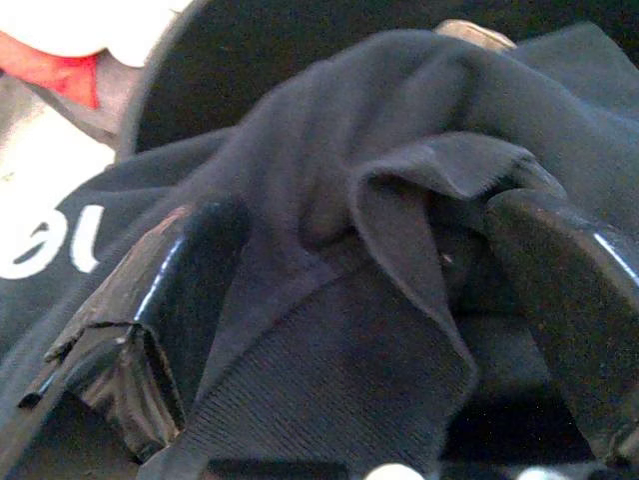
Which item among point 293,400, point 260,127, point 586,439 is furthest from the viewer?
point 260,127

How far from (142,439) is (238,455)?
0.030 meters

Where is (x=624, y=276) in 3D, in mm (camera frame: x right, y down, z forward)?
(48, 7, 63)

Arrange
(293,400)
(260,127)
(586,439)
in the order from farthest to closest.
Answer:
(260,127) > (293,400) > (586,439)

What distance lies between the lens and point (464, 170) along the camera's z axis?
0.332 ft

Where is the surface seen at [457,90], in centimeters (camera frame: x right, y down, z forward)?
(4.2, -4.2, 12.0)

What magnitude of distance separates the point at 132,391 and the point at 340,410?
0.052 metres

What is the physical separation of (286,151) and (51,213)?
79 mm

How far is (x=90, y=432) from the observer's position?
5.9cm

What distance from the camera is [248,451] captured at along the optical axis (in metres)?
0.090

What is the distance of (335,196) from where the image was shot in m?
0.114

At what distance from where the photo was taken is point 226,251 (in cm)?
9.1

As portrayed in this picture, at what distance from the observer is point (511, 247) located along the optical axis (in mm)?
90

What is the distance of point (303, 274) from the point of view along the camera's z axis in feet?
0.359

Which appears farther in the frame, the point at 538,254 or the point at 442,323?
the point at 442,323

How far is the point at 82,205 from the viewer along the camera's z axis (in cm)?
12.3

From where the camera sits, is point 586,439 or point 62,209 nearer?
point 586,439

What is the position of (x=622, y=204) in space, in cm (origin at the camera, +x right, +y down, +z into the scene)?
(8.1, -0.8, 10.7)

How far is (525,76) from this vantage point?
0.378ft

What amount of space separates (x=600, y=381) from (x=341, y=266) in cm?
6.2

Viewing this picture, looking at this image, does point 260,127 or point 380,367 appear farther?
point 260,127

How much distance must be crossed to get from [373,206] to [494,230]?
2.9 cm
